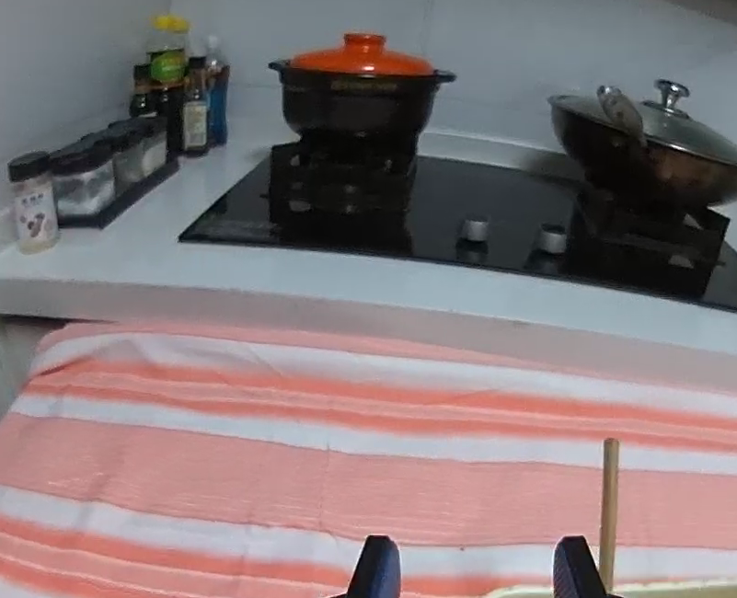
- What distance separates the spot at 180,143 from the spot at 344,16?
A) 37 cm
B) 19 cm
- A
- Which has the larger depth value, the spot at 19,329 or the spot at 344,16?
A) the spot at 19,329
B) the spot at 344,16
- B
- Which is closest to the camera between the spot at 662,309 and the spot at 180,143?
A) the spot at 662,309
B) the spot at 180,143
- A
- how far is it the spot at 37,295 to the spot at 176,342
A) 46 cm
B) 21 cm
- B
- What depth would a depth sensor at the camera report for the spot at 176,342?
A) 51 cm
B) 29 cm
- A
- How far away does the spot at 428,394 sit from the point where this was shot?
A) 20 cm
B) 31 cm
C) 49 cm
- C
